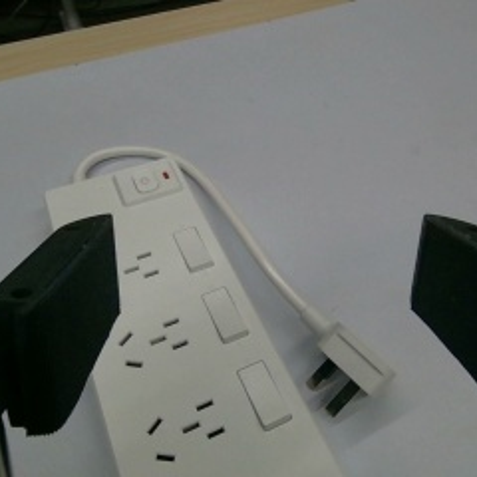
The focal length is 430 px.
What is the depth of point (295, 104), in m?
0.361
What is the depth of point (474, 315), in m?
0.087
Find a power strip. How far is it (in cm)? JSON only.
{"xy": [207, 416], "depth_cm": 19.0}
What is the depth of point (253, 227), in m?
0.283
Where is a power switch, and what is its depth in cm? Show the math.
Pixel: (257, 382)
Opposite edges: (249, 365), (278, 424)
Span in the image = √((278 - 249)² + (424 - 365)²) = 66 px
Real span ≈ 2.9 cm
Distance = focal length · real span / span in the image = 430 · 2.9 / 66 = 18.9 cm
